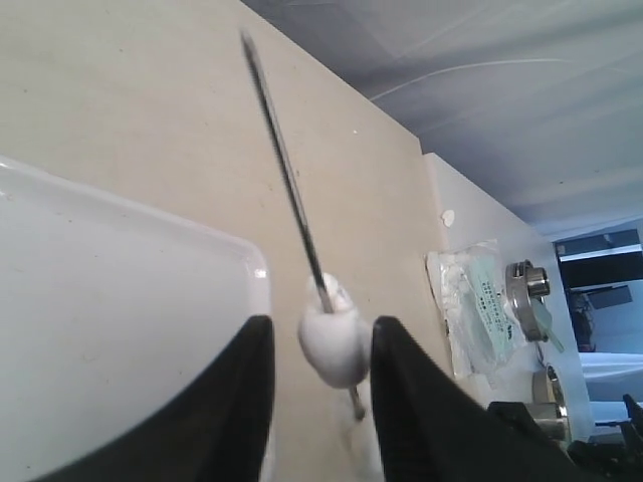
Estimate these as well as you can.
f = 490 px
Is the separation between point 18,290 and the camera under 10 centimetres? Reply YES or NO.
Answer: NO
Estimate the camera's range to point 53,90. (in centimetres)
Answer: 31.7
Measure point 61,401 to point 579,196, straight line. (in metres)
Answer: 1.815
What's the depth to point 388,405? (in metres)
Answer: 0.097
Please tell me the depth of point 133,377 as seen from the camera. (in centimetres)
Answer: 30.5
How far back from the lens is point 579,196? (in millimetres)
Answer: 1742
